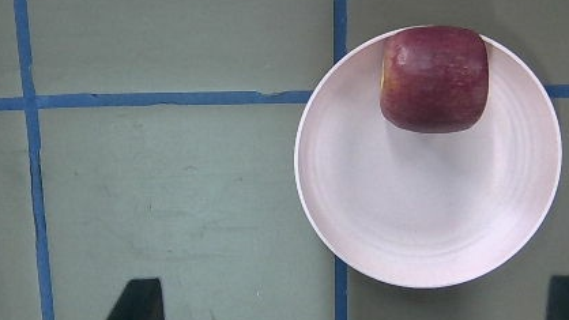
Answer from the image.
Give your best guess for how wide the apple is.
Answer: 0.070 m.
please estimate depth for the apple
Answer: 0.410 m.
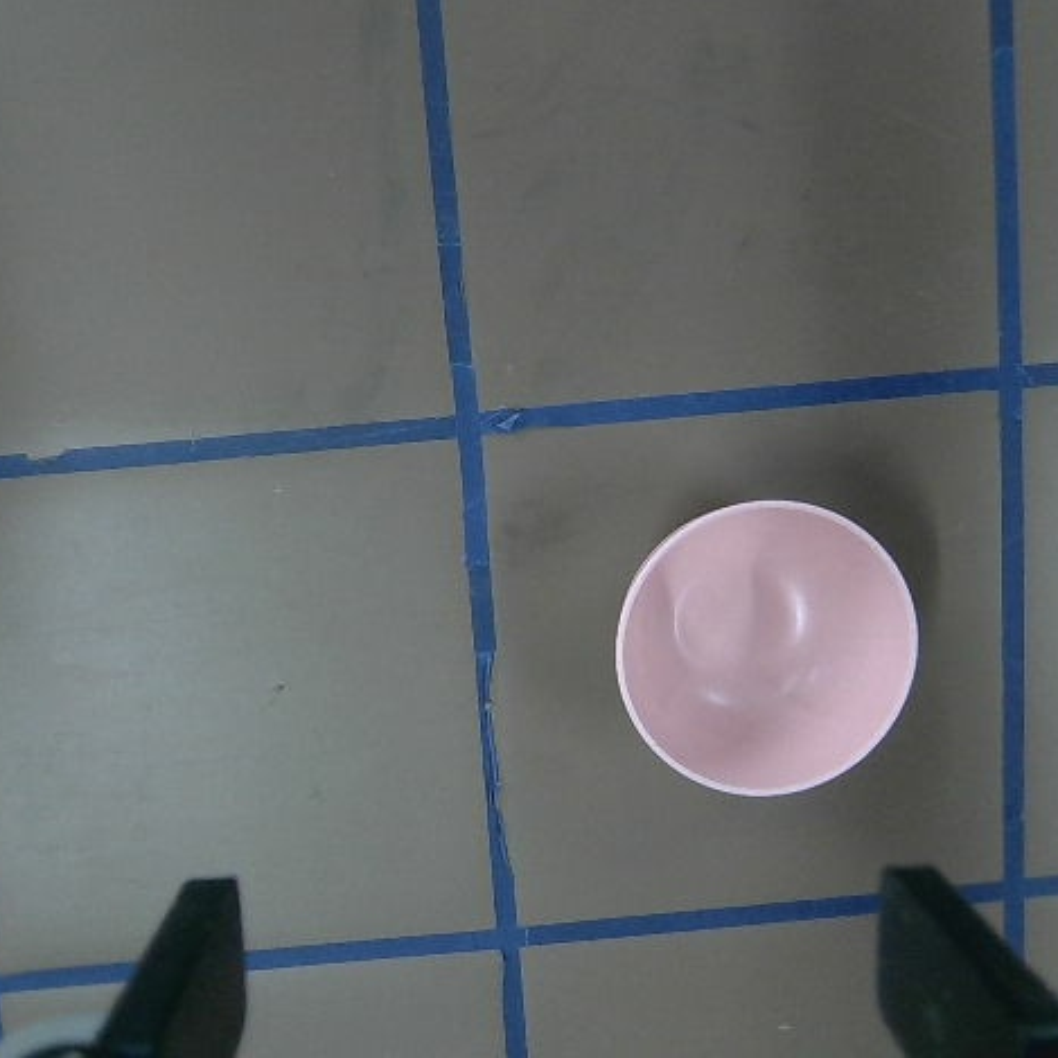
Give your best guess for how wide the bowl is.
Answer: 0.119 m.
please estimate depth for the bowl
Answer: 0.468 m.
